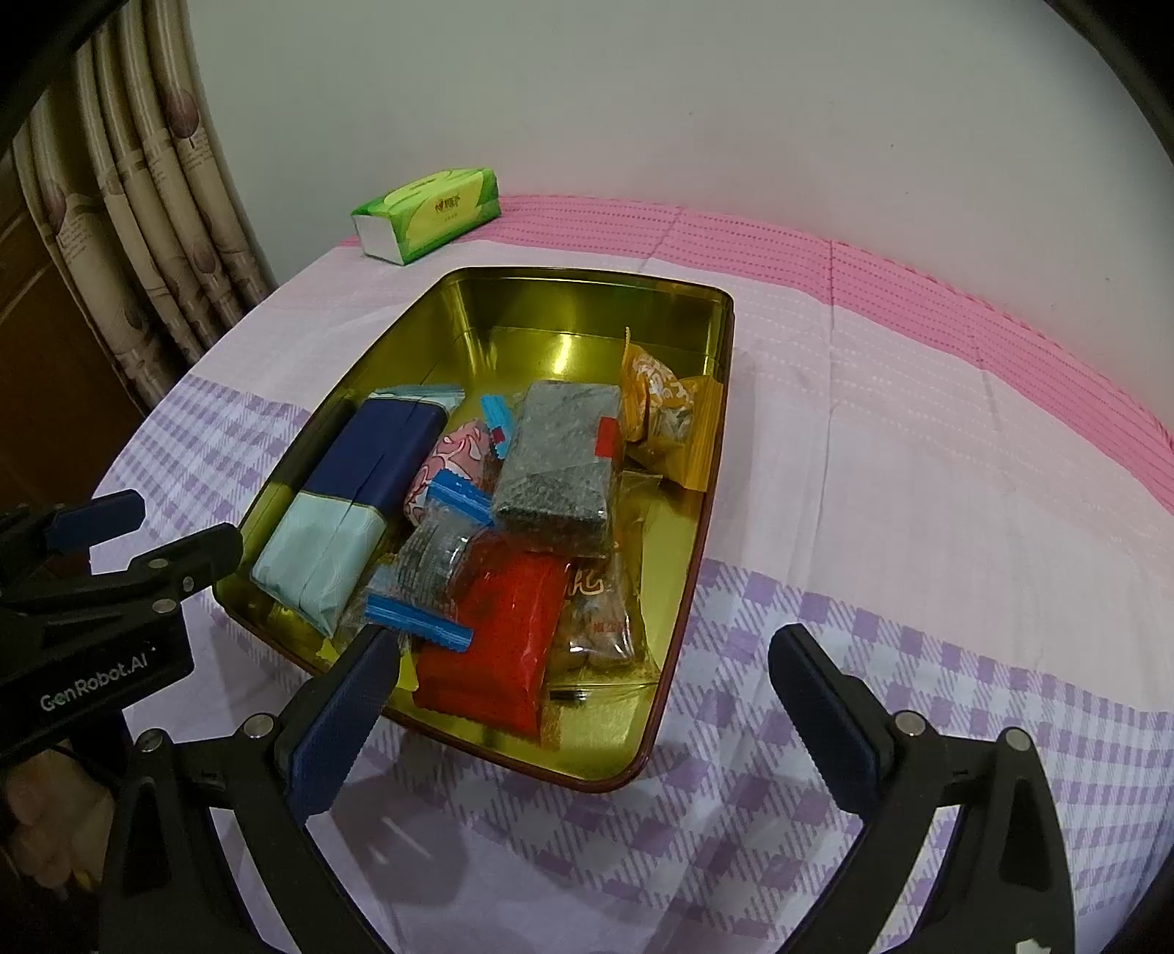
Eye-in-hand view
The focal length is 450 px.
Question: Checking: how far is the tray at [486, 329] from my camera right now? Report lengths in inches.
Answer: 11 in

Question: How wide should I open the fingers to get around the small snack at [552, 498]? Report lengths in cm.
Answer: 4 cm

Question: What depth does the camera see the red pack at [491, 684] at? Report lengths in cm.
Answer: 13 cm

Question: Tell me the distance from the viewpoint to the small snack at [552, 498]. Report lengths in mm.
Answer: 135 mm

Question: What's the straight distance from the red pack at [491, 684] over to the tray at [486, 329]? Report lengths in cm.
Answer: 23 cm

